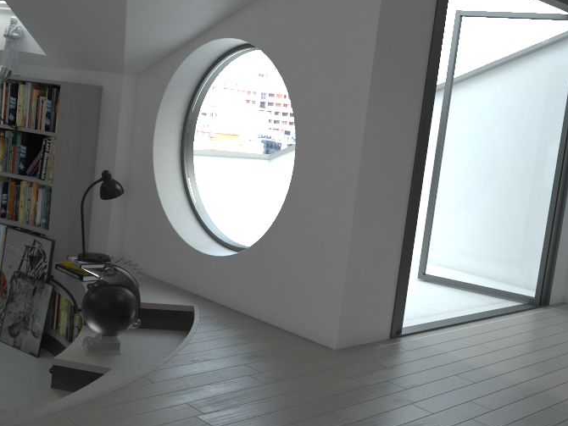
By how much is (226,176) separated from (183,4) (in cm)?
1949

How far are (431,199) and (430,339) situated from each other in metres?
2.03

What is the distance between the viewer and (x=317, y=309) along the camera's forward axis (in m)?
4.44

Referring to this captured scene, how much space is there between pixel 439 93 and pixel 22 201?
4.10m

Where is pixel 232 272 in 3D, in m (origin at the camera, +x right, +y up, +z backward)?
(-0.34, -0.39, -4.97)

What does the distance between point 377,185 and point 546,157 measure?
2409 cm

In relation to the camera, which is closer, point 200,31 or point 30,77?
point 200,31

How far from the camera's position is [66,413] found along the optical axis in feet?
10.0

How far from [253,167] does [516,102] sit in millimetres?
9967

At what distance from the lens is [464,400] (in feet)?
12.4

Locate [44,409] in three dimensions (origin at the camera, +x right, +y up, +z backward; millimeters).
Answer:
(-1109, -910, -3480)

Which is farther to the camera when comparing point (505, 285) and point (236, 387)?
point (505, 285)

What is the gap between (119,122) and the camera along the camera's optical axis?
567cm

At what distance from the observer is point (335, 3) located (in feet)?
14.2

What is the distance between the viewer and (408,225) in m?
4.63

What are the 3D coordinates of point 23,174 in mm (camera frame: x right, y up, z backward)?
(-2076, 304, -5966)

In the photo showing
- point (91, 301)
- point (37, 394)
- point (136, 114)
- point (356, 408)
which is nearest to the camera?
point (356, 408)

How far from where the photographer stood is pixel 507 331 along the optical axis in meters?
5.25

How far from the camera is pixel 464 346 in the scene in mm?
4742

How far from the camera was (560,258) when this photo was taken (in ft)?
20.7

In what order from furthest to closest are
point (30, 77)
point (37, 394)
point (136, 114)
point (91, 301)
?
point (30, 77)
point (136, 114)
point (37, 394)
point (91, 301)

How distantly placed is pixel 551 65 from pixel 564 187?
22.2 metres

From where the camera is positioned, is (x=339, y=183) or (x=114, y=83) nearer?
(x=339, y=183)
